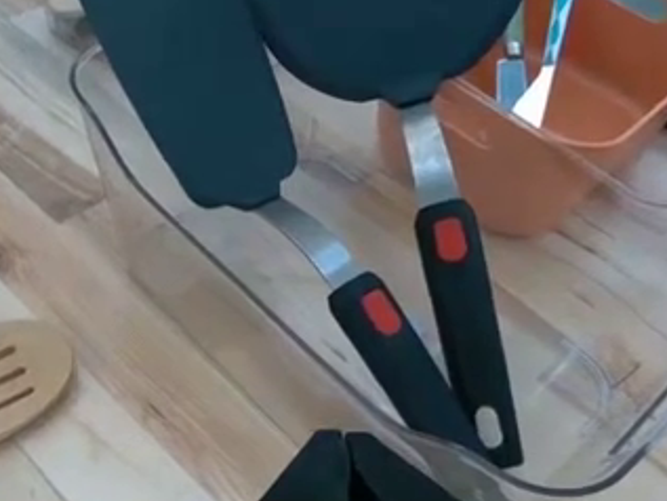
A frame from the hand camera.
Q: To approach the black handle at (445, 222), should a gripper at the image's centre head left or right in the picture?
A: right
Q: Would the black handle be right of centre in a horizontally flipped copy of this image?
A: no
